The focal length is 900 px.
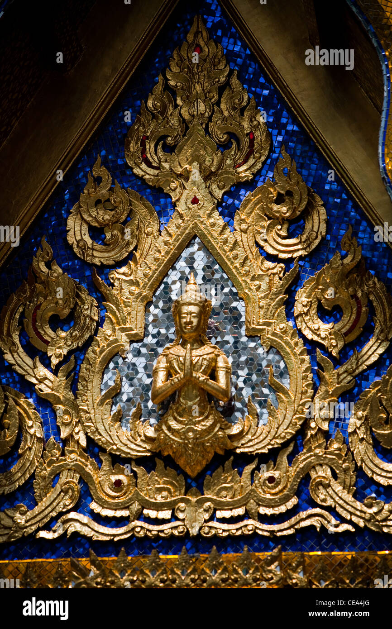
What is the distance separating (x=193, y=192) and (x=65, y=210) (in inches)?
29.4

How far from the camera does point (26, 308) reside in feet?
16.4

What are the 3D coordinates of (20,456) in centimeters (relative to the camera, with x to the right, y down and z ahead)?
(-93, 75, 476)

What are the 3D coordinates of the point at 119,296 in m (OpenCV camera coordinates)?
(-0.42, -0.10, 4.98)

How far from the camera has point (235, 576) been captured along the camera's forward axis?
4.34m

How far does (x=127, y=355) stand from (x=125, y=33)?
1927 millimetres

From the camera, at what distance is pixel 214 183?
16.8 ft

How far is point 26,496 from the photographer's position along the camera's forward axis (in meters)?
4.71

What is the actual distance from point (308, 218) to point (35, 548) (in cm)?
229

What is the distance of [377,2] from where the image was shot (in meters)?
4.46

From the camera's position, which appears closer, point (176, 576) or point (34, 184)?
point (176, 576)

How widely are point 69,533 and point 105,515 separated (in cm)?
21

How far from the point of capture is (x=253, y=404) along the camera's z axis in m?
4.69

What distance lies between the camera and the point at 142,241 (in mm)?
5066

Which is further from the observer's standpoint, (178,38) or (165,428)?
(178,38)

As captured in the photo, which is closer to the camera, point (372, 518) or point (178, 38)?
point (372, 518)

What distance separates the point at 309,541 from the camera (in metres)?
4.43

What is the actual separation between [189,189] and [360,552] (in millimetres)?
2184

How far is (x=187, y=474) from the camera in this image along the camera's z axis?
15.1 ft

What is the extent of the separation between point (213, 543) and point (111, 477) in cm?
63

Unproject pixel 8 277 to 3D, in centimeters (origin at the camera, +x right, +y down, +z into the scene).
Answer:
(-106, -21, 510)
